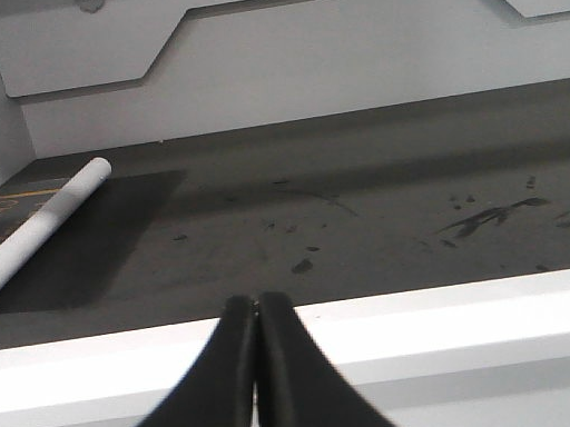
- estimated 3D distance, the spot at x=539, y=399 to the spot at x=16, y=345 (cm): 40.1
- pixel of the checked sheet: Not in this picture.
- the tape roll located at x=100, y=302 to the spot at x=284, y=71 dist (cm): Not found.
